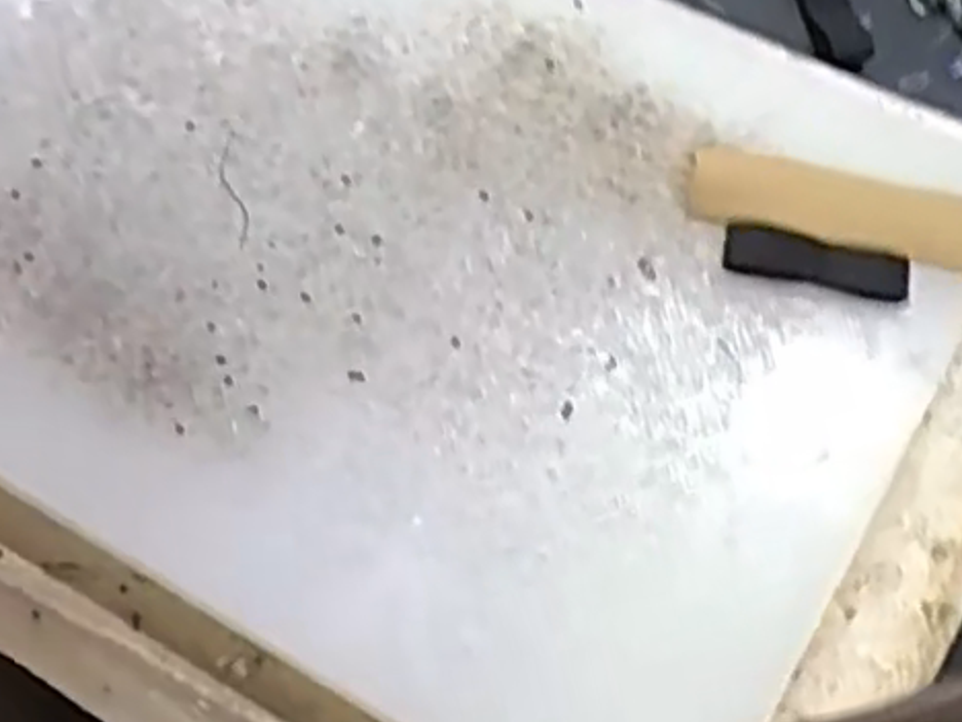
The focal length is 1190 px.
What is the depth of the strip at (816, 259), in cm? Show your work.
Edges: (723, 245), (909, 282)
Physical size ≈ 5.9 cm
Size in pixels = √((909 - 723)² + (282 - 245)²) = 190 px
Distance from the camera = focal length × physical size / size in pixels = 1190 × 5.9 / 190 = 37.0 cm
